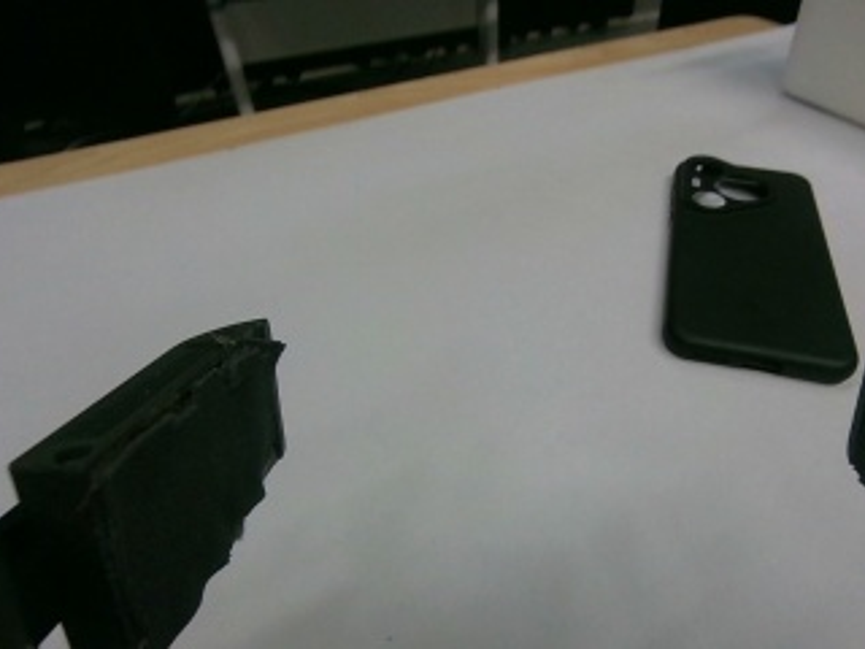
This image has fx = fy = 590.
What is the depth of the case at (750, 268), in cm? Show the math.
Real size: about 7.7 cm
Edges: (669, 264), (833, 274)
Apparent size = sqrt((833 - 669)^2 + (274 - 264)^2) = 164 px
Distance from the camera = focal length * real size / apparent size = 590 * 7.7 / 164 = 27.7 cm
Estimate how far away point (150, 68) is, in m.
1.429
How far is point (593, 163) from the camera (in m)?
0.367
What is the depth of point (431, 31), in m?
1.751
